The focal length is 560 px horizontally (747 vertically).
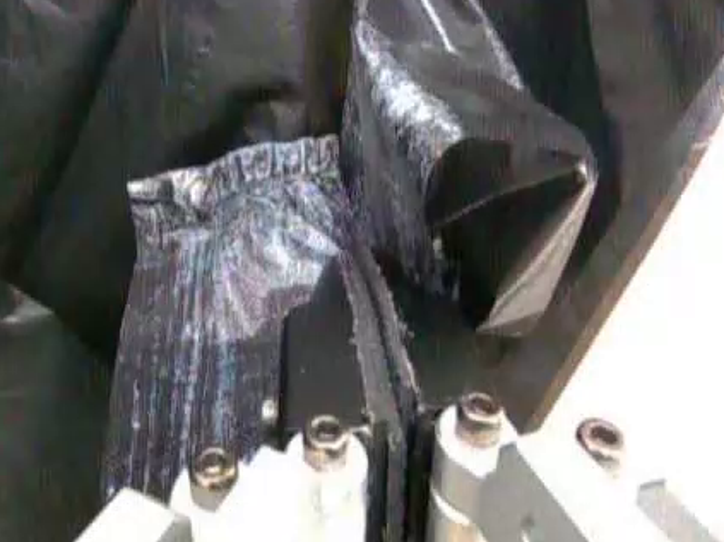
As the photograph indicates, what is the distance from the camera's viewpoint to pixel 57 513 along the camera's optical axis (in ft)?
0.647

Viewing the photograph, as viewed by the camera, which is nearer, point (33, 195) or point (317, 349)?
point (317, 349)

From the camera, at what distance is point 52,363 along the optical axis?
198 mm

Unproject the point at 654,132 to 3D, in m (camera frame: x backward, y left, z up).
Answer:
(-0.136, -0.066, 0.024)

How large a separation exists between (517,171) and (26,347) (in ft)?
0.586

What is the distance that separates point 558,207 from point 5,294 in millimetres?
187

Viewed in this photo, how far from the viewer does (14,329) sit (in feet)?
0.633

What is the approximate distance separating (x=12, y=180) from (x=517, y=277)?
0.160 metres

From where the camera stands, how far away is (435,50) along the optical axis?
138mm

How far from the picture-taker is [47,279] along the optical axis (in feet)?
0.630

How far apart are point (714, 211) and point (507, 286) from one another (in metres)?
0.110

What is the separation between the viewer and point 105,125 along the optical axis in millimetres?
175

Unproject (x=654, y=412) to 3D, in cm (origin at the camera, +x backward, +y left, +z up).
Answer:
(-20.6, -10.1, -3.7)

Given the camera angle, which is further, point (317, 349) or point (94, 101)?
point (94, 101)

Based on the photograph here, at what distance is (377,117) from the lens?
133mm

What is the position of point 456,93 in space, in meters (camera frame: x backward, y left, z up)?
(-0.123, -0.020, 0.028)

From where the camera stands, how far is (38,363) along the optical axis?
0.642 ft

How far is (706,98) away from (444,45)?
5.6cm

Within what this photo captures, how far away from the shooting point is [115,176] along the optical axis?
0.179 metres

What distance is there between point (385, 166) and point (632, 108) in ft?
0.186
